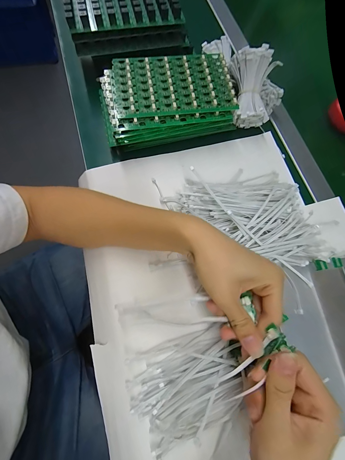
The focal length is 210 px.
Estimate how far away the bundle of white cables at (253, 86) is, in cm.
35.3
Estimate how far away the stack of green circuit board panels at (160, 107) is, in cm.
35.8
